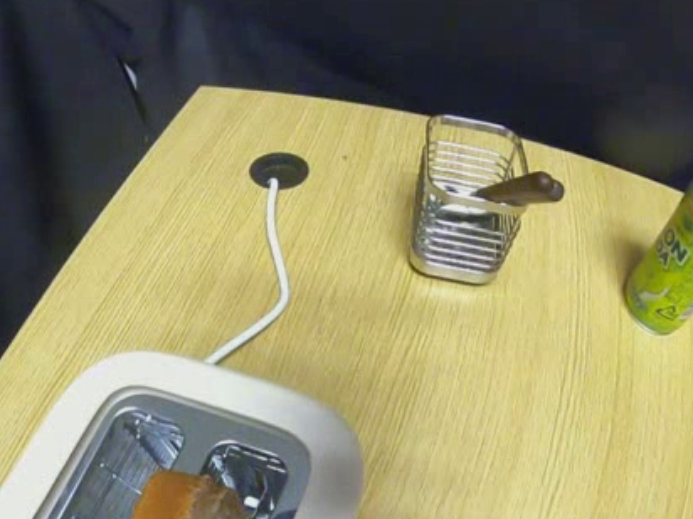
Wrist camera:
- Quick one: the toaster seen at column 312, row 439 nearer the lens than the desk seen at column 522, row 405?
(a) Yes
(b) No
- a
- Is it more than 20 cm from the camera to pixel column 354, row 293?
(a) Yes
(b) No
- a
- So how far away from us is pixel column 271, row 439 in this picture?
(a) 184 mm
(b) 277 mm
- a
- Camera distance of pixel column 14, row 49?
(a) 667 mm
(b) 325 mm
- a
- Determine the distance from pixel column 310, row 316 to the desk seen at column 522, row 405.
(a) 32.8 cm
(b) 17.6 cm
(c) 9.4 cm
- b
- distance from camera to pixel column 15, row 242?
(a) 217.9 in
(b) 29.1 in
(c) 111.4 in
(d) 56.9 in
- b
